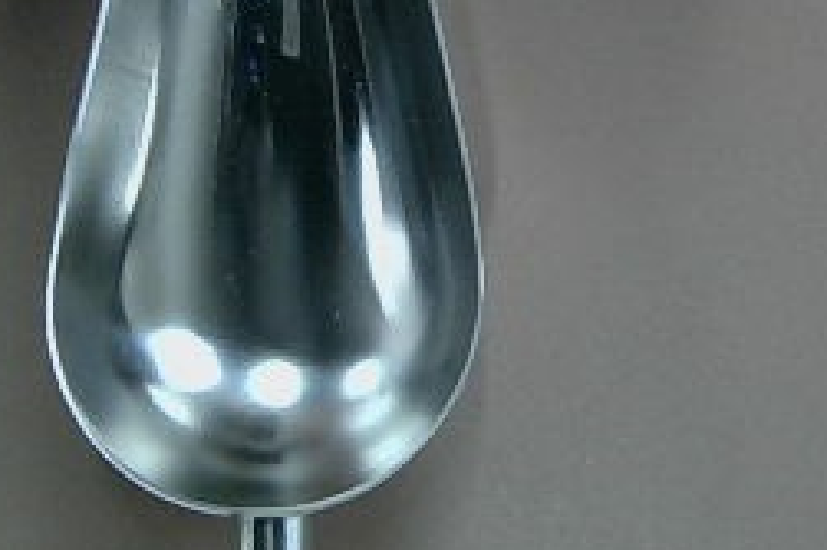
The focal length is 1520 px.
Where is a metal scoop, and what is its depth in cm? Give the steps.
Pixel: (268, 271)
Edges: (57, 375), (432, 431)
Size in pixels = sqrt((432 - 57)**2 + (431 - 375)**2) = 379 px
Physical size ~ 8.3 cm
Distance from the camera = focal length * physical size / size in pixels = 1520 * 8.3 / 379 = 33.3 cm
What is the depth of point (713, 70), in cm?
37.3
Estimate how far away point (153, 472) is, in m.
0.33
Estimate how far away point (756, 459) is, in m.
0.38
